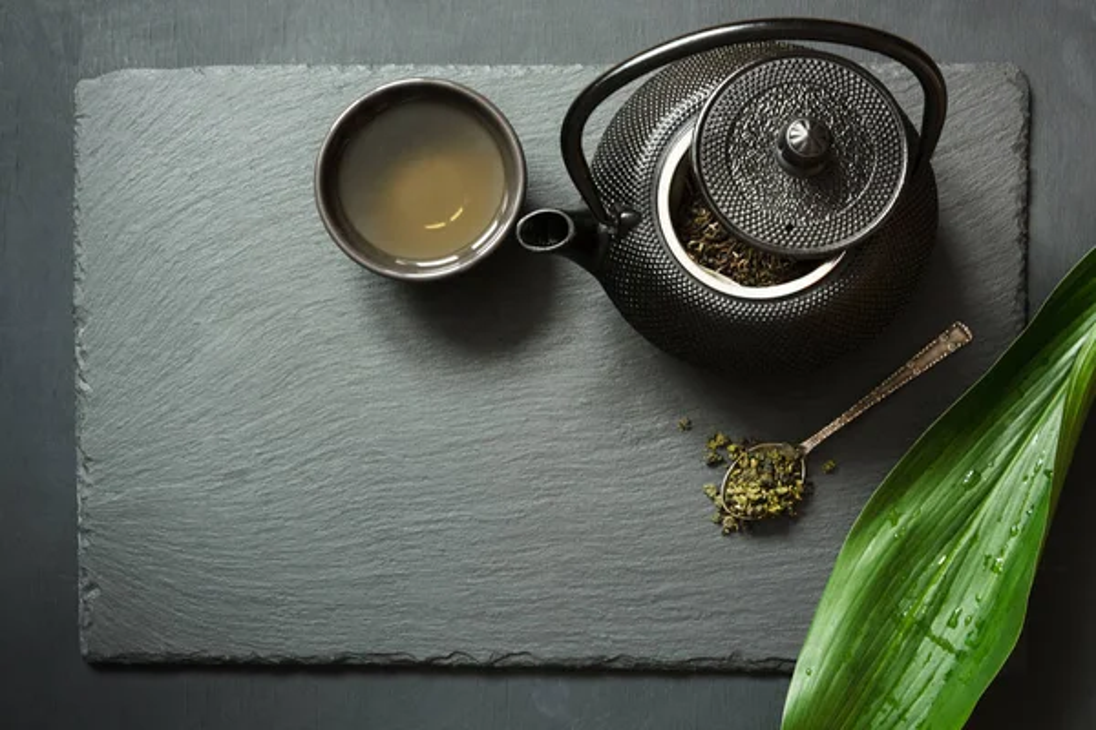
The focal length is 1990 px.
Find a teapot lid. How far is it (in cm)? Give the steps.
Position in the image: (800, 154)
Edges: (693, 150), (908, 157)
Size in pixels = √((908 - 693)² + (157 - 150)²) = 215 px
Physical size ≈ 7.7 cm
Distance from the camera = focal length × physical size / size in pixels = 1990 × 7.7 / 215 = 71.3 cm
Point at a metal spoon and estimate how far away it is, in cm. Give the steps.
Position in the image: (868, 400)
Edges: (720, 495), (970, 333)
Size in pixels = √((970 - 720)² + (495 - 333)²) = 298 px
Physical size ≈ 12.3 cm
Distance from the camera = focal length × physical size / size in pixels = 1990 × 12.3 / 298 = 82.1 cm
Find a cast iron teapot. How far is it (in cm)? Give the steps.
Position in the image: (758, 187)
Edges: (521, 238), (930, 154)
Size in pixels = √((930 - 521)² + (238 - 154)²) = 418 px
Physical size ≈ 15.7 cm
Distance from the camera = focal length × physical size / size in pixels = 1990 × 15.7 / 418 = 74.7 cm
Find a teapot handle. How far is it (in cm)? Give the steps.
Position in the image: (749, 37)
Edges: (563, 117), (925, 55)
Size in pixels = √((925 - 563)² + (117 - 55)²) = 367 px
Physical size ≈ 12.6 cm
Distance from the camera = focal length × physical size / size in pixels = 1990 × 12.6 / 367 = 68.3 cm
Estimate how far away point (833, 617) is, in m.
0.763
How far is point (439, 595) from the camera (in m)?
0.838
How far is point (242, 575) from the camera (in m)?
0.842
